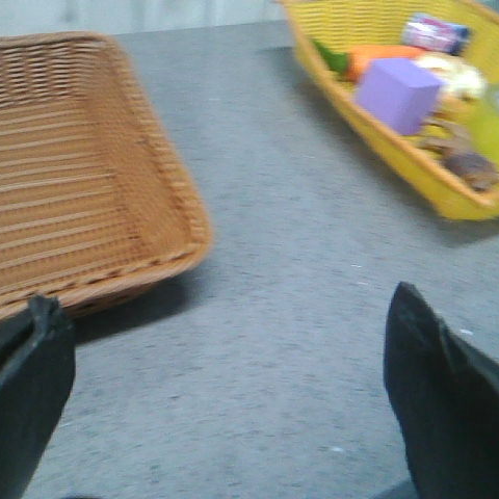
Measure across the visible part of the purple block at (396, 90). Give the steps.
Physical size ~ 7.9 cm
Edge pixels: (367, 70), (430, 113)
Size in the image = sqrt((430 - 367)**2 + (113 - 70)**2) = 76 px
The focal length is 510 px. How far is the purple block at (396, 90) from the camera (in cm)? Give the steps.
Distance from the camera = focal length * physical size / size in the image = 510 * 7.9 / 76 = 53.0 cm
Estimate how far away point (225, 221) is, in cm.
43.3
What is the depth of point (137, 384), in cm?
31.8
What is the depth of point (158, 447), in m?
0.29
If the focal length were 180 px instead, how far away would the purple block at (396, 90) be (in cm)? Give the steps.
Distance from the camera = focal length * physical size / size in the image = 180 * 7.9 / 76 = 18.7 cm
